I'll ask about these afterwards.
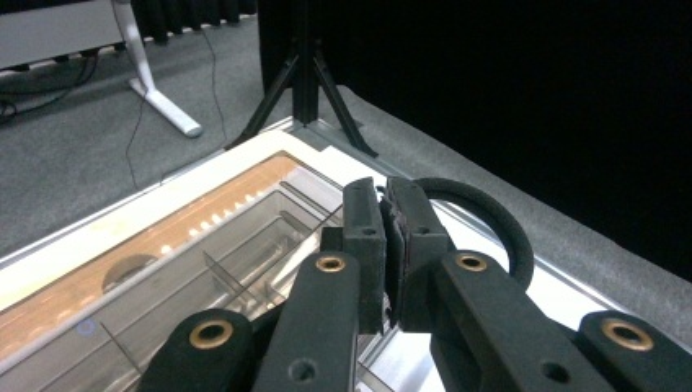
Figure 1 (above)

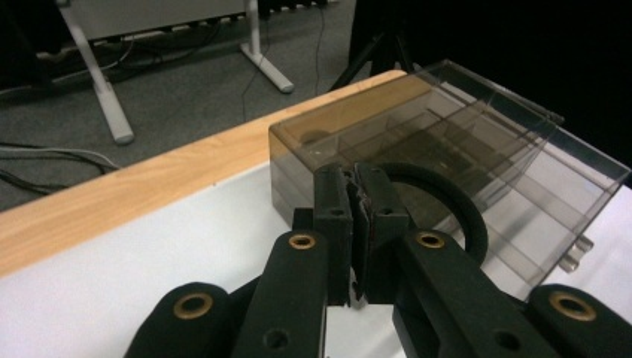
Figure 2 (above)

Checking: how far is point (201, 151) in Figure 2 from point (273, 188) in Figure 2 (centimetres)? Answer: 15.1 cm
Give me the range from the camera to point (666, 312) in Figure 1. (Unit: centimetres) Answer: 107.1 cm
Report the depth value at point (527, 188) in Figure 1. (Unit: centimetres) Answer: 119.3 cm
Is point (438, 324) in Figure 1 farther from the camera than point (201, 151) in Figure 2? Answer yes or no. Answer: No
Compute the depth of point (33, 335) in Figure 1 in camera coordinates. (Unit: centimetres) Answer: 16.8 cm
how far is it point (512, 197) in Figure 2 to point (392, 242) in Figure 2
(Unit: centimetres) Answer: 34.7 cm
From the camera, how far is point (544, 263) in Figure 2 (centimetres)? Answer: 30.5 cm
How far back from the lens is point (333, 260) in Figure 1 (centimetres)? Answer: 7.5 cm
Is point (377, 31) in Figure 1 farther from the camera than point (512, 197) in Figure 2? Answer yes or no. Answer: Yes
